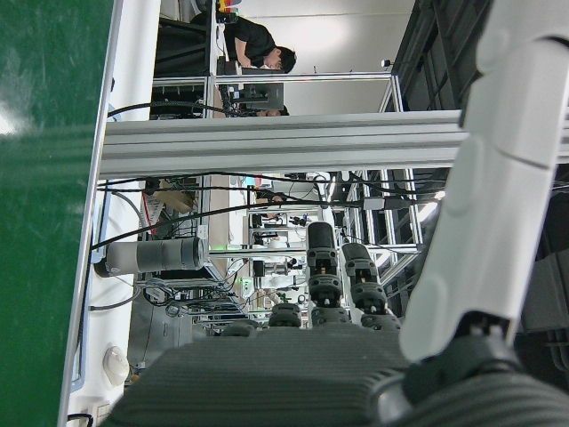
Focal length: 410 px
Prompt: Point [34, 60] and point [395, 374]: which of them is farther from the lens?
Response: Point [34, 60].

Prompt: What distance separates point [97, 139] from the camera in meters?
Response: 0.310 m.

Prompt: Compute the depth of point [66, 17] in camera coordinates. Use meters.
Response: 0.262 m.

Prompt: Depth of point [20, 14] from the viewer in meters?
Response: 0.212 m.

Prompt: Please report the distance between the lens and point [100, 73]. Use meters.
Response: 0.321 m.

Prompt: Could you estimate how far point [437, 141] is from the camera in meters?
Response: 0.466 m.

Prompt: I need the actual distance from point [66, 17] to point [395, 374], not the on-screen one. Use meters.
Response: 0.287 m.

